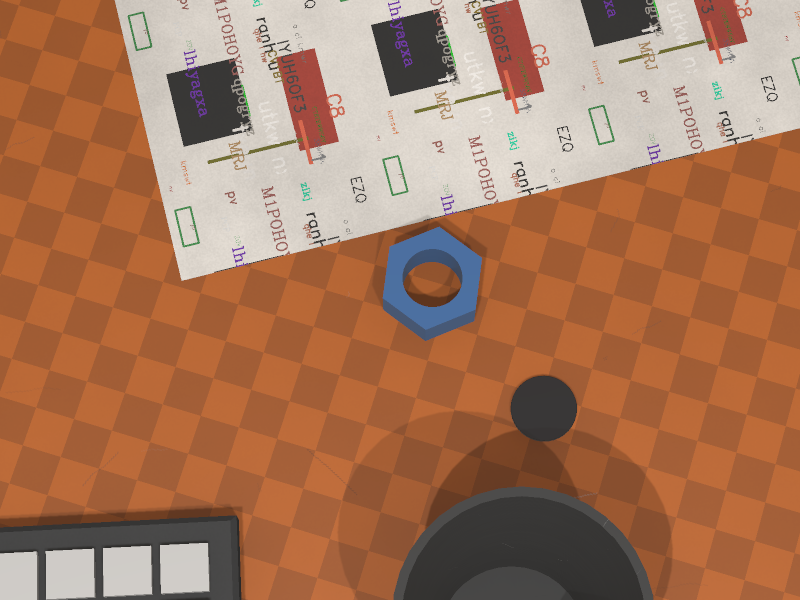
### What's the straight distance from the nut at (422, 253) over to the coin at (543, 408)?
approximately 2.7 inches

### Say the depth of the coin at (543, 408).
approximately 29.4 inches

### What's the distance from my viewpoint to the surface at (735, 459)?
approximately 29.3 inches

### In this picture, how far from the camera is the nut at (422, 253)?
approximately 29.5 inches

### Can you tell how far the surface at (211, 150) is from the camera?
approximately 30.5 inches

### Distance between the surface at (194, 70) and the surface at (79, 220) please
approximately 2.7 inches

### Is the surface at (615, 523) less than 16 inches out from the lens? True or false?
false

